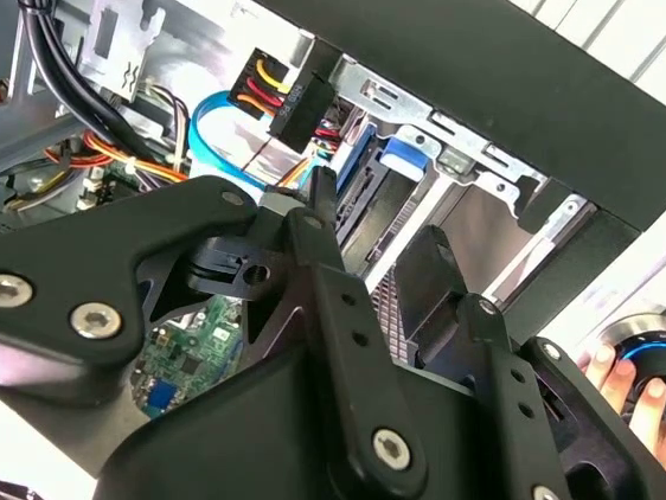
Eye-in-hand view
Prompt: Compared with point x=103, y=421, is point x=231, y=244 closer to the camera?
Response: nope

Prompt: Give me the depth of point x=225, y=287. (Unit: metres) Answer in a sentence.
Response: The depth is 0.112 m.

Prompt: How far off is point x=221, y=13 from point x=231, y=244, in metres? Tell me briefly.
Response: Looks like 0.083 m.

